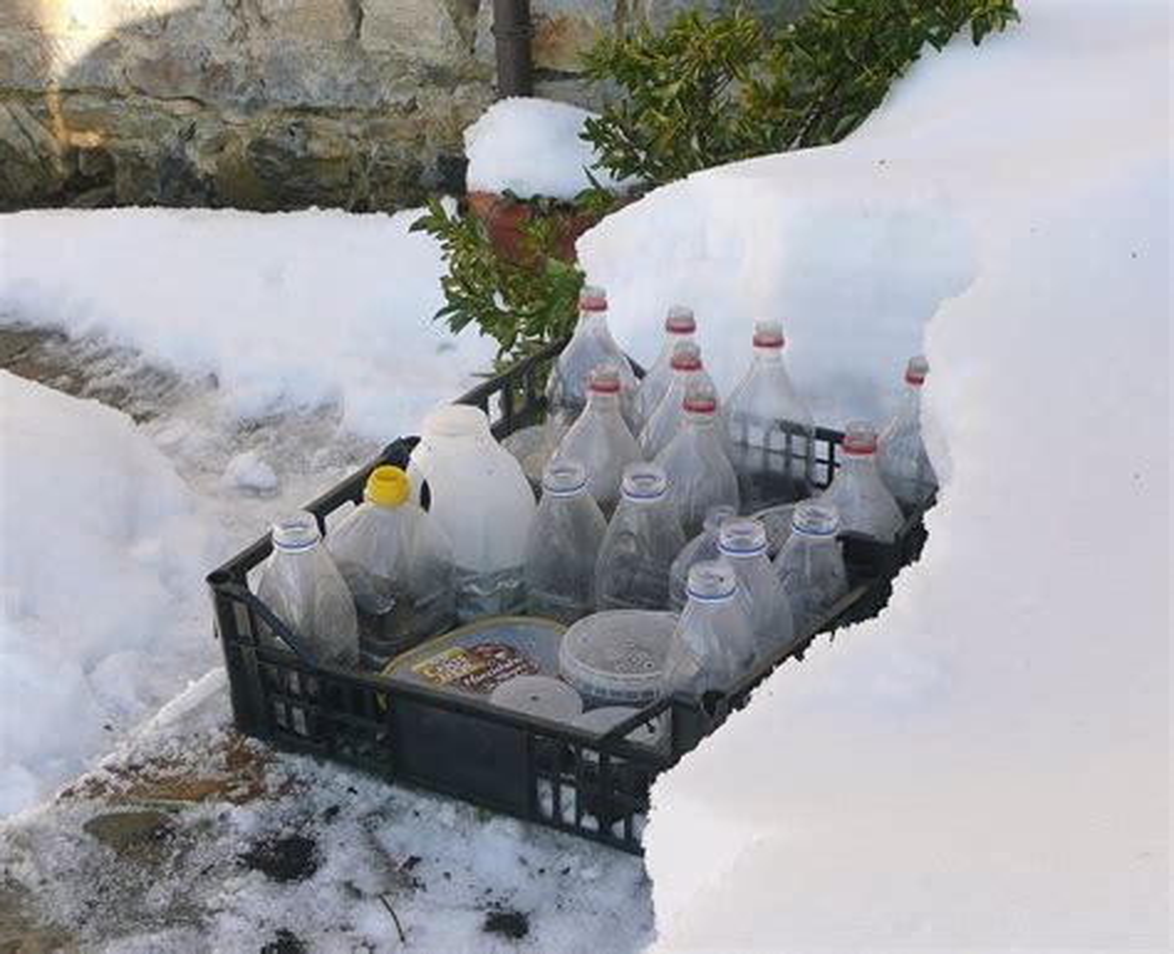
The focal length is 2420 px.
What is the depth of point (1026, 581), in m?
1.970
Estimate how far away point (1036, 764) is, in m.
1.769
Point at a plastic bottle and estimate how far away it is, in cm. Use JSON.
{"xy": [476, 509], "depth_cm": 233.7}
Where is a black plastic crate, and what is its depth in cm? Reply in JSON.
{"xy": [481, 727], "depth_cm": 212.4}
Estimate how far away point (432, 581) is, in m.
2.313
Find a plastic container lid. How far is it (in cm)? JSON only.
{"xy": [617, 655], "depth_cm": 220.2}
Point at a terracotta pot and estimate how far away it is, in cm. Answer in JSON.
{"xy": [516, 221], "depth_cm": 369.2}
